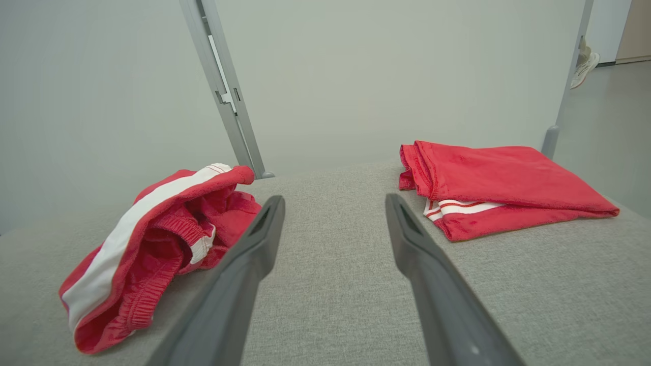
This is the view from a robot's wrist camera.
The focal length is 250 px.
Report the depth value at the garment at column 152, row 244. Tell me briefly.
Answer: 0.227 m from the camera.
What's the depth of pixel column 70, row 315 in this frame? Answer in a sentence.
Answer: That's 0.193 m.
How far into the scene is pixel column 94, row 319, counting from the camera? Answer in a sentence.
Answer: It's about 0.200 m away.
